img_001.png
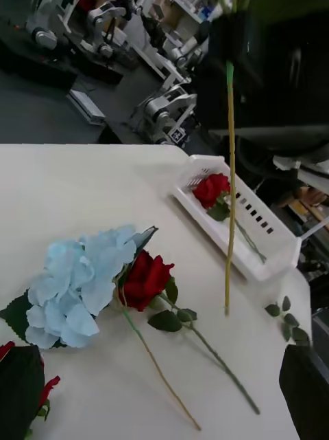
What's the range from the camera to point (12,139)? About 170.0 cm
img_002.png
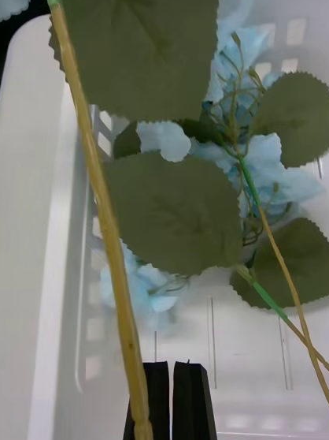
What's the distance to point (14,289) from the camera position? About 33.2 cm
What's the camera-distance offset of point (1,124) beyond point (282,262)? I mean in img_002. About 14.3 cm
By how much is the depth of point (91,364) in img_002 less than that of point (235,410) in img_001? 15.8 cm
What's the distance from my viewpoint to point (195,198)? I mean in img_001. About 79.1 cm
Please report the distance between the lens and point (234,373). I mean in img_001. About 43.3 cm
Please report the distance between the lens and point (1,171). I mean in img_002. About 38.1 cm
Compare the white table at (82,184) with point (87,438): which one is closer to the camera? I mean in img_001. Point (87,438)
